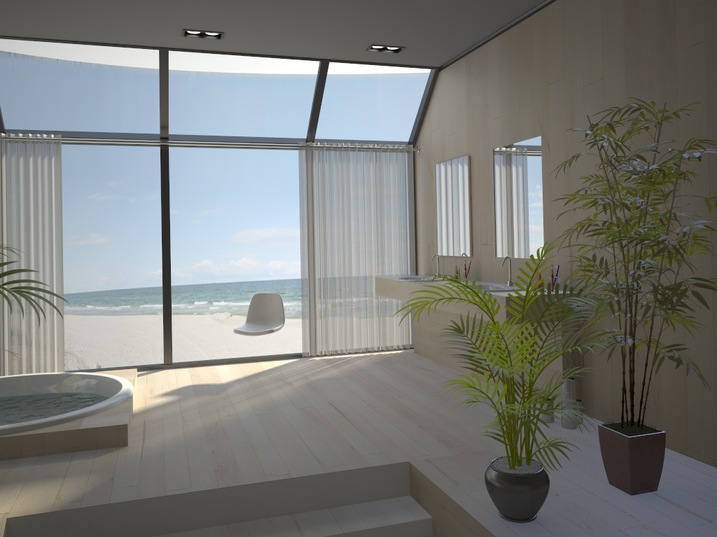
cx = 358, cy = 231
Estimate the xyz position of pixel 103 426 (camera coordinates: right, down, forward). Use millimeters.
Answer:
(-1435, 1097, 3486)

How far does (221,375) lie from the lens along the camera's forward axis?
5349mm

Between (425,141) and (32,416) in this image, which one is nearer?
(32,416)

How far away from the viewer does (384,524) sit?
9.38 ft

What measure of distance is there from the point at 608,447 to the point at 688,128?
1631 millimetres

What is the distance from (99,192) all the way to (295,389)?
11874mm

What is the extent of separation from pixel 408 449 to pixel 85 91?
46.2 ft

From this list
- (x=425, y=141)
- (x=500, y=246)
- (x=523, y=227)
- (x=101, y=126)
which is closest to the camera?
(x=523, y=227)

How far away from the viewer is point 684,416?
319 cm

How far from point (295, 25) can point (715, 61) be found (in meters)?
2.83

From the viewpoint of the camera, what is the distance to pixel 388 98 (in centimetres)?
1641

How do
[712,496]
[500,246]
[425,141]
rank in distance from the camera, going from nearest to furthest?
[712,496] < [500,246] < [425,141]

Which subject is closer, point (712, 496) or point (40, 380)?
point (712, 496)

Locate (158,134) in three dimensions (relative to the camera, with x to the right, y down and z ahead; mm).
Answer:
(-1844, -894, 5718)

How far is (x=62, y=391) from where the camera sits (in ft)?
15.6

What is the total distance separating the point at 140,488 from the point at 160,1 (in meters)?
3.00

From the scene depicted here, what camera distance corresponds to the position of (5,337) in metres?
5.18

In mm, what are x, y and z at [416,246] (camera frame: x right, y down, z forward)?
(608, 157, 6442)

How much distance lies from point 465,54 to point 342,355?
3.07m

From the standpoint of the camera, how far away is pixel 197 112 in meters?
15.8

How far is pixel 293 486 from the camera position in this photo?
9.79 ft

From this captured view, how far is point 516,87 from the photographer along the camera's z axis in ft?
15.2

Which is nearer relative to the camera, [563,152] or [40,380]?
[563,152]
